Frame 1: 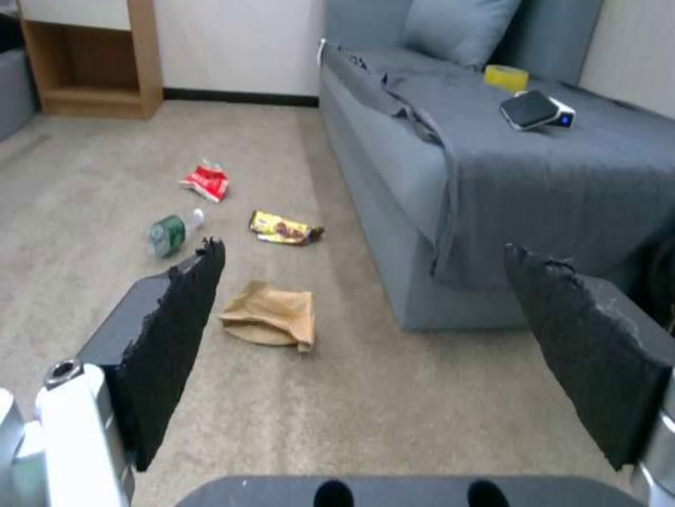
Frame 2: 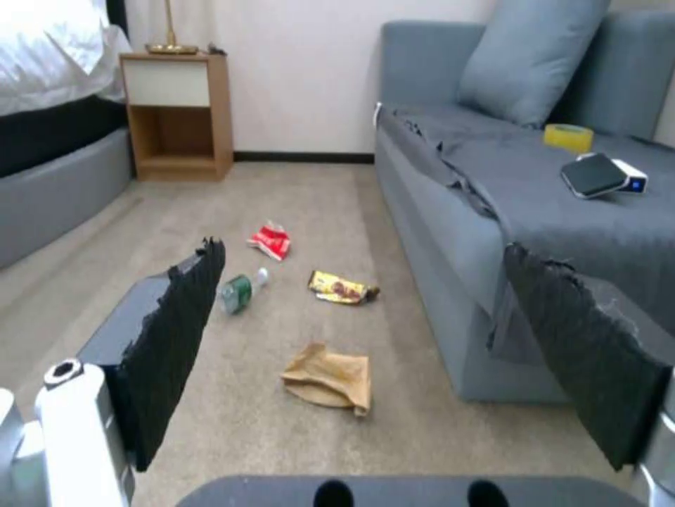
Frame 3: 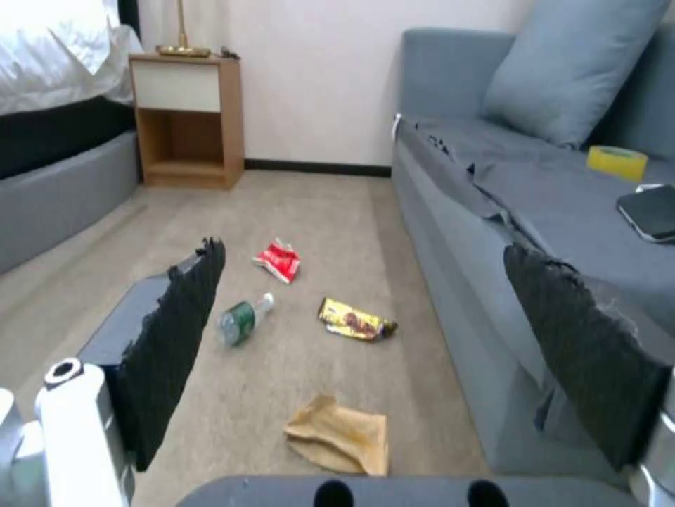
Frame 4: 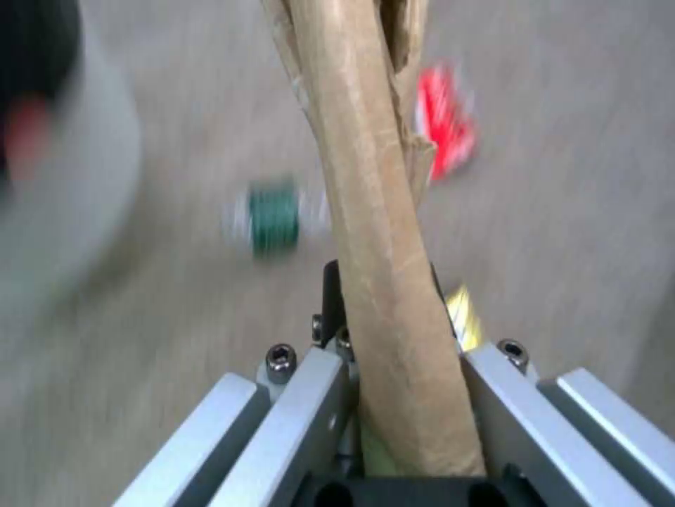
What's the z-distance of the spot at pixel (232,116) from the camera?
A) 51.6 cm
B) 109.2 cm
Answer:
A
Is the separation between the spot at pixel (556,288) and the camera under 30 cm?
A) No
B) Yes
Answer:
A
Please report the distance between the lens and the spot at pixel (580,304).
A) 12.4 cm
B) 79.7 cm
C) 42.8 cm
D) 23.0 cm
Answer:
C
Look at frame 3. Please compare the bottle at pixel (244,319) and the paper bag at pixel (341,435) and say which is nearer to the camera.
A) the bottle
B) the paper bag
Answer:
B
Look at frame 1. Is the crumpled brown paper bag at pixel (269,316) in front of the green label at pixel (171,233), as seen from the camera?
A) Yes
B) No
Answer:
A
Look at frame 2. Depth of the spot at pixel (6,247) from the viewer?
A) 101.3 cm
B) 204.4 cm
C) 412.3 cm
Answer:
A
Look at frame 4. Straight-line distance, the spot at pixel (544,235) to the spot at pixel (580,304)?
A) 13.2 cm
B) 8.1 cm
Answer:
B
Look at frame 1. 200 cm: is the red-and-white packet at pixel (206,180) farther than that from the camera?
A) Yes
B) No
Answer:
B
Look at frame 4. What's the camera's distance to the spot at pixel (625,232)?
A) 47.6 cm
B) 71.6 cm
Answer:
A
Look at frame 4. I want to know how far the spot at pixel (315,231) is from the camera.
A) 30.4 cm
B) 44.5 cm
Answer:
B
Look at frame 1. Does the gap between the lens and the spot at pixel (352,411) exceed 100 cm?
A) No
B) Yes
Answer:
A
